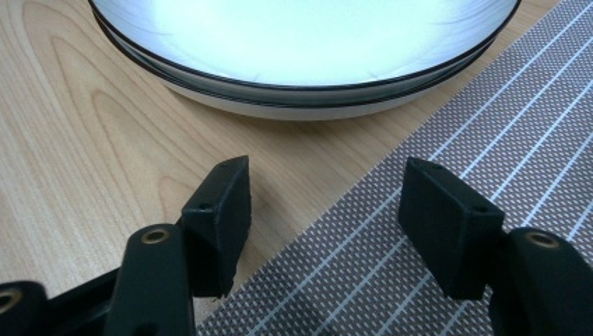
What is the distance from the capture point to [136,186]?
11.3 cm

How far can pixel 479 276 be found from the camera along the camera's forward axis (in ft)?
0.225

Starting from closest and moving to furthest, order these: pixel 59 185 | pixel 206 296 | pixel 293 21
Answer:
pixel 206 296, pixel 59 185, pixel 293 21

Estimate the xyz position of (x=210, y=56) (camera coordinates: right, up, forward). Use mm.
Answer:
(-36, 47, 128)

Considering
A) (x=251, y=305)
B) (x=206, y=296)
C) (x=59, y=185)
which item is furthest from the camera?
(x=59, y=185)

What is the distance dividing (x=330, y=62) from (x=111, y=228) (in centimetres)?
10.1

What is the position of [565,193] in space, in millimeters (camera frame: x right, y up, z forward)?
(101, -10, 113)

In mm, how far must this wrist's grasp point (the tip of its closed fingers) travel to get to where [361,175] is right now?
17

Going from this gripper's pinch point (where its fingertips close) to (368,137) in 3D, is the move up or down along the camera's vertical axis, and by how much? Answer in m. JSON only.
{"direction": "up", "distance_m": 0.019}

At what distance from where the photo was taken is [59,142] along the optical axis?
0.123 metres

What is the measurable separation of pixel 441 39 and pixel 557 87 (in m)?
0.065

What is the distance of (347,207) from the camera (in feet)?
0.361

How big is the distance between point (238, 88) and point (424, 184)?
58mm

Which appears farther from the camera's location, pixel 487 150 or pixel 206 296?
pixel 487 150

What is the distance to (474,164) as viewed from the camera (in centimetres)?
11.9

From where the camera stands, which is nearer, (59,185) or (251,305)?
(251,305)

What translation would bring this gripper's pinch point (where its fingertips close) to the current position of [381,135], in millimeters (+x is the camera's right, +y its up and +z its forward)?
(26, 20, 14)

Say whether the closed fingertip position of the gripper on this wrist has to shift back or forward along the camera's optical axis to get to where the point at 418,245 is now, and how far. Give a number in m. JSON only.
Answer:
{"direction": "back", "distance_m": 0.023}

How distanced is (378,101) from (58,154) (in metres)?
0.124

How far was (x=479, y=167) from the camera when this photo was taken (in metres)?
0.119

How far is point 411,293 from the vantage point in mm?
96

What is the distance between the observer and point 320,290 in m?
0.096

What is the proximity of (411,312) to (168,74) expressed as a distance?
0.106 metres

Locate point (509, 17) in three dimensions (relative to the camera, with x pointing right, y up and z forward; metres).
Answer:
(0.072, 0.050, 0.101)

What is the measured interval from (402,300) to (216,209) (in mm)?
67

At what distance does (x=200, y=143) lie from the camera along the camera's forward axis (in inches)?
4.86
